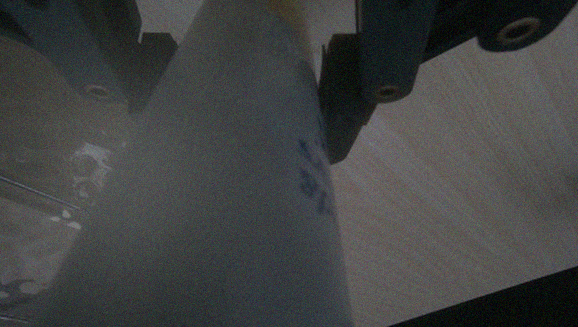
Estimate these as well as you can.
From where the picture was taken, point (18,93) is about 6 inches away.
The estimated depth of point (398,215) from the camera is 10 inches.
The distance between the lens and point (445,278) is 13 inches.
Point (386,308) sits 15 inches from the camera.
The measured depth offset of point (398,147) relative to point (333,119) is 5 inches.
